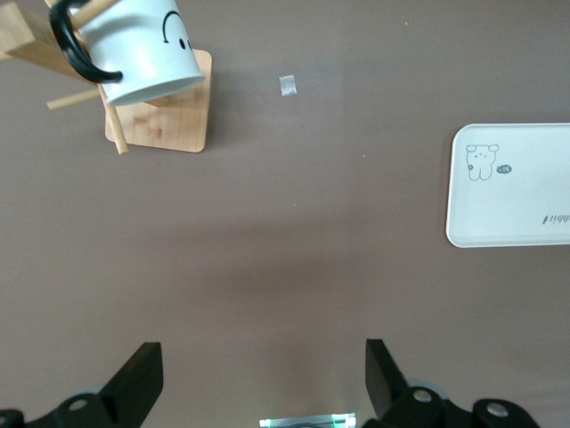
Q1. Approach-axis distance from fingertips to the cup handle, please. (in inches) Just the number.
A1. 3.4

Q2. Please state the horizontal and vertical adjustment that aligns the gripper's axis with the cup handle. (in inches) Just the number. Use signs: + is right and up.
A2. [-5.7, 7.5]

